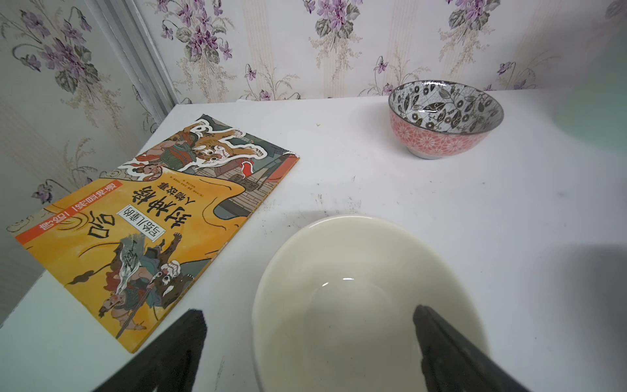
Query: How far does the camera sit from the point at column 492, row 82? I need it in inches. A rough figure will do.
Result: Depth: 16 inches.
Query: Tell me if the point at column 200, row 87 is nearer to the camera than 26 inches.
Result: Yes.
Query: Which of the point at column 139, row 250 and the point at column 506, row 70 is the camera farther from?
Result: I'd go with the point at column 506, row 70.
Query: Ranking the point at column 473, row 247 and the point at column 377, row 326 by distance from the camera, which comes out farther?
Result: The point at column 473, row 247 is the more distant one.
Query: Camera-to-point at column 49, row 374 range? I need it in inches. A rough figure will do.
Result: The camera is 6 inches from the point at column 49, row 374.
Query: Find the distance between the point at column 473, row 247 and the point at column 492, row 82. I need it in inches. A rough figure will do.
Result: 14 inches or so.
